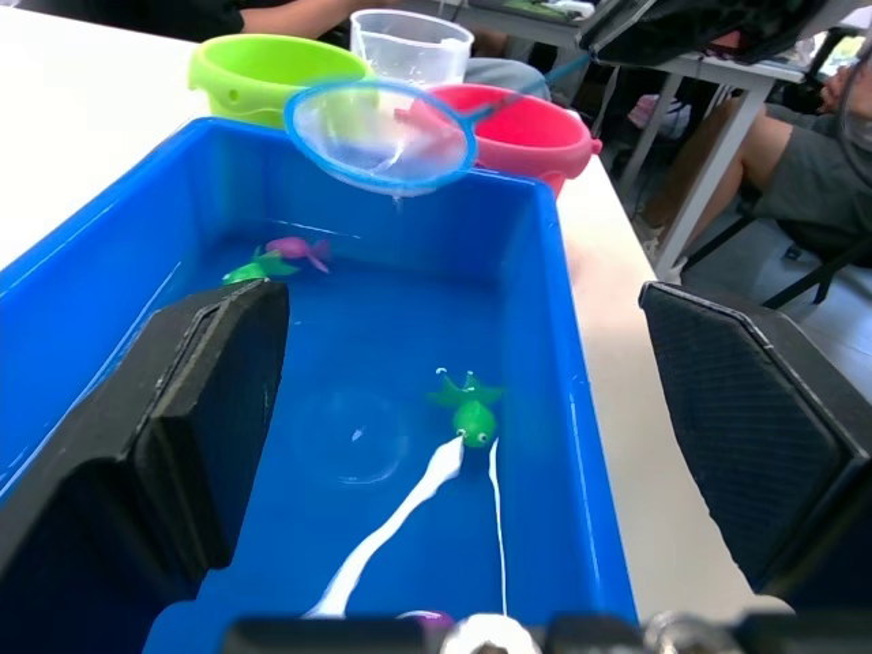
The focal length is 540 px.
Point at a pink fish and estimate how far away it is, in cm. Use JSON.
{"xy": [292, 248], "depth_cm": 30.0}
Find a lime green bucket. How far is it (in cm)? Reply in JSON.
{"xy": [240, 89], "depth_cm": 29.2}
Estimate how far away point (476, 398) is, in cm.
24.1
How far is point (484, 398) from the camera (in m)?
0.241
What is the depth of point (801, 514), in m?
0.061
